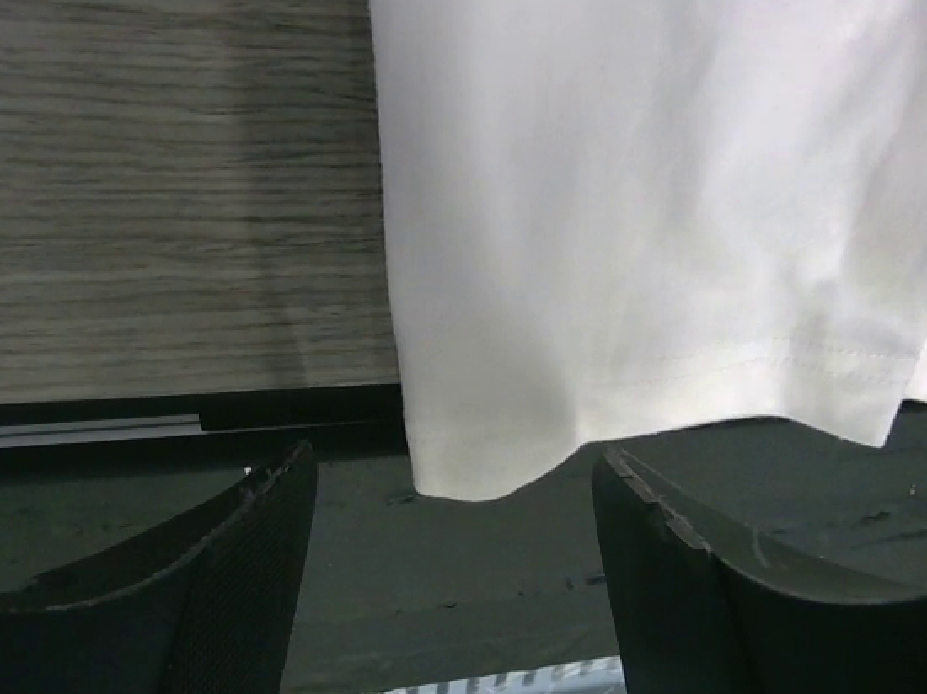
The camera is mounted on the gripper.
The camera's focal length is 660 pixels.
(1) How far is the white cloth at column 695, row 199 from my fingertips? Round it. Tell me briefly.
Solution: roughly 8 centimeters
